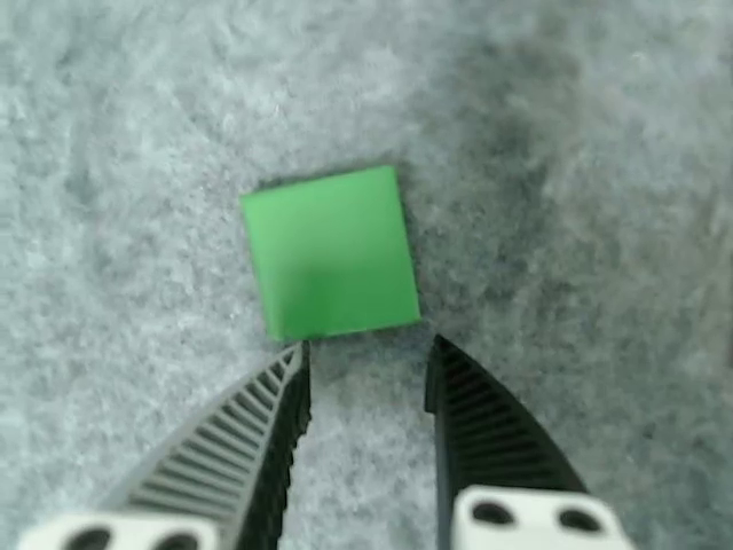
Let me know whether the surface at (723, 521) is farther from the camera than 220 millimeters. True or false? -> false
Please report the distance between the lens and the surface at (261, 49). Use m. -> ~0.119 meters
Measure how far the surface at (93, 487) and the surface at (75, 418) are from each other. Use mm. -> ~19 millimeters
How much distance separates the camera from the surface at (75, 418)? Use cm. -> ~13.5 centimeters
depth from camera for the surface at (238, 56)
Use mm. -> ~119 millimeters
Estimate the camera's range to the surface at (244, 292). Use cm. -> ~12.7 centimeters
